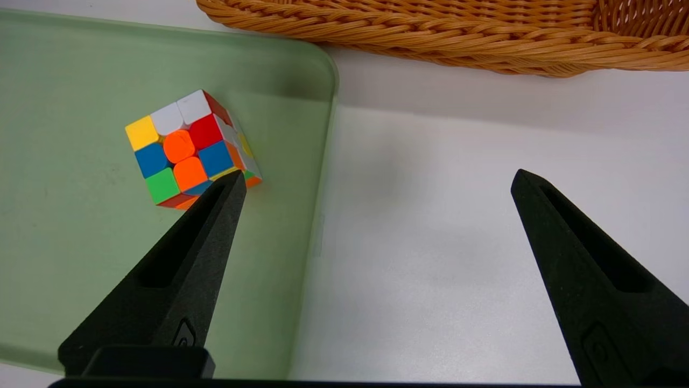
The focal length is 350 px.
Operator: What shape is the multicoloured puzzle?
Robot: A cube
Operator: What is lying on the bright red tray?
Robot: The tray is green, not red; a puzzle toy is on it.
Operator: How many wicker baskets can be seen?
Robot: There is one wicker basket.
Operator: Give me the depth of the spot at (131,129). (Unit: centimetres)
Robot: Roughly 21.7 cm.
